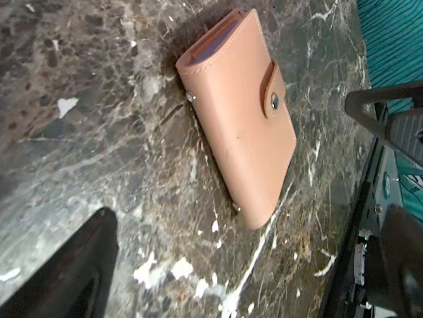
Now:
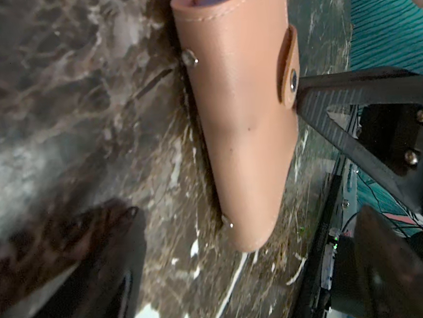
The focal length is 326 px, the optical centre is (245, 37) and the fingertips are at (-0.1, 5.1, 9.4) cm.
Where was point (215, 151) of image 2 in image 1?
[218, 156]
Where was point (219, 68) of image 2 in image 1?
[209, 99]
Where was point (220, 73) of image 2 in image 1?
[211, 103]
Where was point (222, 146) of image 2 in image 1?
[221, 151]
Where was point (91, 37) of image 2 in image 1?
[131, 92]
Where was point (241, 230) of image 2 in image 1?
[247, 213]
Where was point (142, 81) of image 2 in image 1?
[163, 114]
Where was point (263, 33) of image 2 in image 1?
[246, 70]
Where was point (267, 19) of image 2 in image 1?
[248, 60]
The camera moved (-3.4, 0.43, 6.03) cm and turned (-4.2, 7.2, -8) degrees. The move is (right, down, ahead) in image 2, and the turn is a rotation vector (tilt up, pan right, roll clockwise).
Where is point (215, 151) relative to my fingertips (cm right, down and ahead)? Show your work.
Match in image 1: (218, 156)
Lens distortion: small
Without the rotation = (218, 156) rotated by (4.2, -7.2, 8) degrees = (163, 124)
Disparity in x = 163 - 215 = -52 px
Pixels from centre = 163 - 245 = -82 px
Depth = (focal length × move right - pixels from centre × move ahead) / disparity = (326 × (-3.4) - (-82) × 6.03) / (-52) = (-1108.4 - (-494.46)) / (-52) = -613.94 / (-52) = 11.8 cm
Right of the camera ≈ -1.1 cm
Down from the camera ≈ 3.9 cm
From the fingertips = (right, down, depth) - fingertips = (-1.1, 3.9, 11.8) - (-0.1, 5.1, 9.4) = (-1.0, -1.2, 2.4) cm
Would the fingertips close on that exact spot? no
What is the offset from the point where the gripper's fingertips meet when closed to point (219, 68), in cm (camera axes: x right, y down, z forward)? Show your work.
Match in image 1: (209, 99)
Lens distortion: small
Without the rotation = (209, 99) rotated by (4.2, -7.2, 8) degrees = (161, 67)
Disparity in x = 161 - 219 = -58 px
Pixels from centre = 161 - 245 = -84 px
Depth = (focal length × move right - pixels from centre × move ahead) / disparity = (326 × (-3.4) - (-84) × 6.03) / (-58) = (-1108.4 - (-506.52)) / (-58) = -601.88 / (-58) = 10.4 cm
Right of the camera = (x - centre x) × depth / focal length = (219 - 245) × 10.4 / 326 = -0.8 cm
Down from the camera = (y - centre y) × depth / focal length = (68 - 37) × 10.4 / 326 = 1.0 cm
From the fingertips = (right, down, depth) - fingertips = (-0.8, 1.0, 10.4) - (-0.1, 5.1, 9.4) = (-0.7, -4.1, 1.0) cm
Would the fingertips close on that exact spot? no
